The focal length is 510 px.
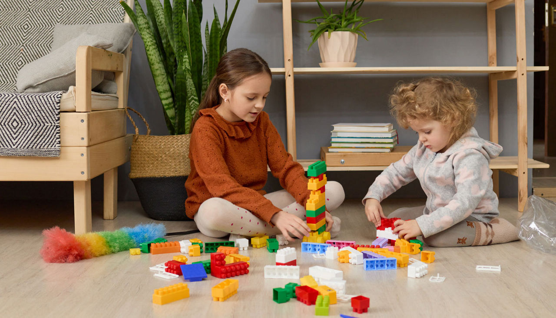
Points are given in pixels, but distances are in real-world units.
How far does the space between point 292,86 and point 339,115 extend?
39 centimetres

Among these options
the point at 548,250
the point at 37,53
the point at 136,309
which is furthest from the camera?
the point at 37,53

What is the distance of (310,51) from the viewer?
2262 millimetres

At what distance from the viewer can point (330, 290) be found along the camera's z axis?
1051 millimetres

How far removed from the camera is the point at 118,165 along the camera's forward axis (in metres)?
1.90

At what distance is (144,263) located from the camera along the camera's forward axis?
1355mm

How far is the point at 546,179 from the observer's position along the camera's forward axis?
266 cm

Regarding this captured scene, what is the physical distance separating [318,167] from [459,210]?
399 millimetres

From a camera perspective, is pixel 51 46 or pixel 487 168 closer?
pixel 487 168

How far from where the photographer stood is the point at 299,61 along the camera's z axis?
89.3 inches

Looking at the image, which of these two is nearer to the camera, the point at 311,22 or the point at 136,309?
the point at 136,309

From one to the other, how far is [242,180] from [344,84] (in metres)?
0.83

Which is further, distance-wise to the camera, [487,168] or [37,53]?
[37,53]

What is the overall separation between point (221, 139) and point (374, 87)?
3.04 feet

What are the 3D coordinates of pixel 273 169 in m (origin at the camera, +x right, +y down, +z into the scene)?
(-0.01, 0.03, 1.76)

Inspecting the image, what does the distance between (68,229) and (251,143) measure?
70cm

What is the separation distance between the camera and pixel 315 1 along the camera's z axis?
2.21 m

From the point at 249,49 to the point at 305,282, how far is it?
1388 millimetres

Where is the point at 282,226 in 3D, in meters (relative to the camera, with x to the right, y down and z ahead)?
(0.01, 0.19, 1.43)

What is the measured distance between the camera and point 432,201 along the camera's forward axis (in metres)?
1.55

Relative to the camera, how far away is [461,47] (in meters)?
2.26

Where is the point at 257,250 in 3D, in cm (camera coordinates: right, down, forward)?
(-6, 26, 147)

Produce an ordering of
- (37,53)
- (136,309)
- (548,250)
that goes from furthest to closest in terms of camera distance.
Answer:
(37,53)
(548,250)
(136,309)
